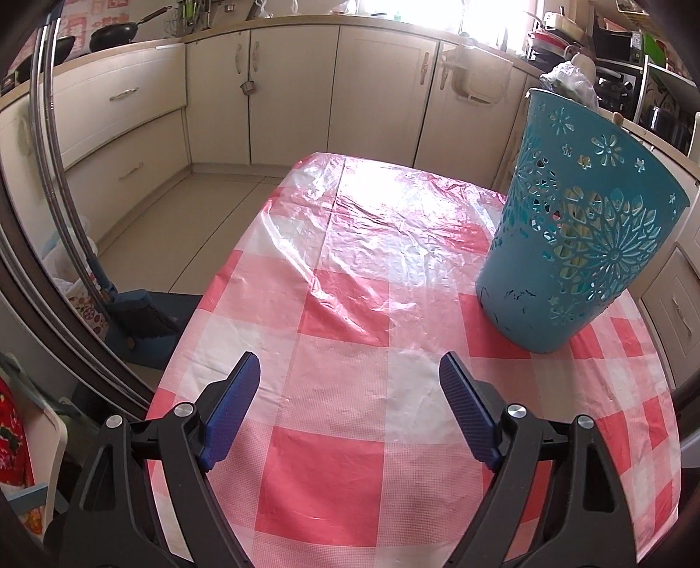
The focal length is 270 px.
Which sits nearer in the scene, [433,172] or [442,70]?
[442,70]

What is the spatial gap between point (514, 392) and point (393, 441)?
88mm

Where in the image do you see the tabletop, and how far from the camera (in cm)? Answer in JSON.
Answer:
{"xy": [350, 458], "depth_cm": 10.8}

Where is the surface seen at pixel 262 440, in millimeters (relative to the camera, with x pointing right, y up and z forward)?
(-41, -74, 107)

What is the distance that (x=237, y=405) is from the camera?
0.087 m

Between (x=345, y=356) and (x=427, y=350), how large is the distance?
0.168ft

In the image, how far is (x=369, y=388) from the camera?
136mm

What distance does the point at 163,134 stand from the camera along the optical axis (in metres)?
0.858

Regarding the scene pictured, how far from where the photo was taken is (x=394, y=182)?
311 mm

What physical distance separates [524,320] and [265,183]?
48.25 inches

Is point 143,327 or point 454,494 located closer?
point 454,494

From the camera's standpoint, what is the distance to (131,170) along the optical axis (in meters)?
0.750

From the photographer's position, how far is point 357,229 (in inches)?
9.11

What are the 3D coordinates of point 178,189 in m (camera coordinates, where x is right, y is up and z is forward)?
(-0.828, 0.460, 1.070)

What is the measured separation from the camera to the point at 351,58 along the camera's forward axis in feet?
2.436

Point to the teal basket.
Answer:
(582, 227)

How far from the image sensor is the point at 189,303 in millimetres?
645

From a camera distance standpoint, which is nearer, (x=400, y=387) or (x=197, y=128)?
(x=400, y=387)

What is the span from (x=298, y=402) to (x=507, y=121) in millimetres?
1169
